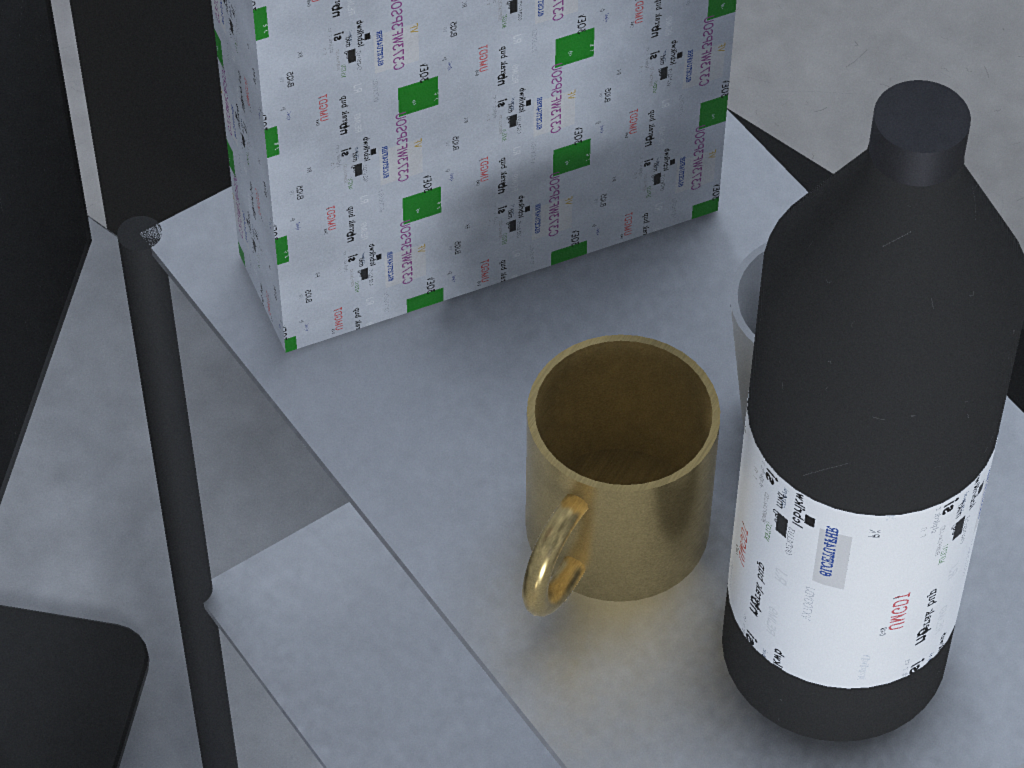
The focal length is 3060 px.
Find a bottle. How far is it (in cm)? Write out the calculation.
Pixel: (870, 427)
Endpoints: (748, 396), (999, 424)
Apparent size = sqrt((999 - 748)^2 + (424 - 396)^2) = 253 px
Physical size: about 8.5 cm
Depth = focal length * physical size / apparent size = 3060 * 8.5 / 253 = 102.8 cm
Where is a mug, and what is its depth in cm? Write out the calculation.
Pixel: (618, 439)
Endpoints: (618, 601), (625, 335)
Apparent size = sqrt((625 - 618)^2 + (601 - 335)^2) = 266 px
Physical size: about 10.6 cm
Depth = focal length * physical size / apparent size = 3060 * 10.6 / 266 = 121.9 cm
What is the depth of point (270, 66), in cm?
113.8
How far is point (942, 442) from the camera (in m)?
1.016
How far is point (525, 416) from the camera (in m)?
1.260
